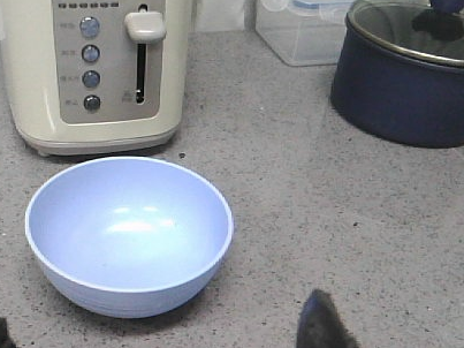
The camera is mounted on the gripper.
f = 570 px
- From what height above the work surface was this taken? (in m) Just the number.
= 0.292
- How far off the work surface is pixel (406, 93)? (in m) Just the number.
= 0.054
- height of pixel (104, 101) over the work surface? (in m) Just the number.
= 0.062
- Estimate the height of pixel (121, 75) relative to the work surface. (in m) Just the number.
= 0.084
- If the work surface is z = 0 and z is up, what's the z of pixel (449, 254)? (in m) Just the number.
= 0.000
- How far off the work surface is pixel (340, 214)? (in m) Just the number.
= 0.000
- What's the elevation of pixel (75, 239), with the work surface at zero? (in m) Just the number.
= 0.018
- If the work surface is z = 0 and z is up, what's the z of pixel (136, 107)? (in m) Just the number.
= 0.055
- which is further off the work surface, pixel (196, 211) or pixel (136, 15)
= pixel (136, 15)
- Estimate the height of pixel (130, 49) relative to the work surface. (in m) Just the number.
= 0.104
